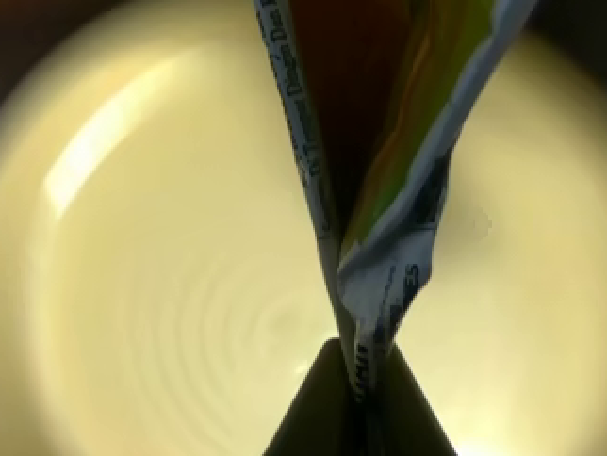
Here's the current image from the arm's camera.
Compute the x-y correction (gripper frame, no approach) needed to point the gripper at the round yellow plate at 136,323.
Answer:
5.7 cm left and 3.5 cm down
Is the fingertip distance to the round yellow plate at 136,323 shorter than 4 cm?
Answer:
no
